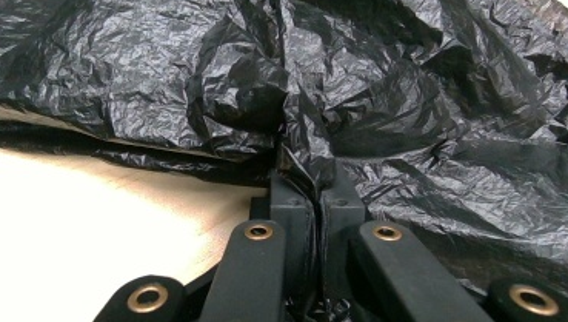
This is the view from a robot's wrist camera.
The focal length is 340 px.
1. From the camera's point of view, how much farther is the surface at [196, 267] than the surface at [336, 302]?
4.5 cm behind.
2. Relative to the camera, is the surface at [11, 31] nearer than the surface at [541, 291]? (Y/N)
N
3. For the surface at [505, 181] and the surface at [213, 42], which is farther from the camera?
The surface at [505, 181] is the more distant one.
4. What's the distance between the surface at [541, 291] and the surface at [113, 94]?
13.0 cm
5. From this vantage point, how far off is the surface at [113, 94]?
Maybe 11.8 cm.
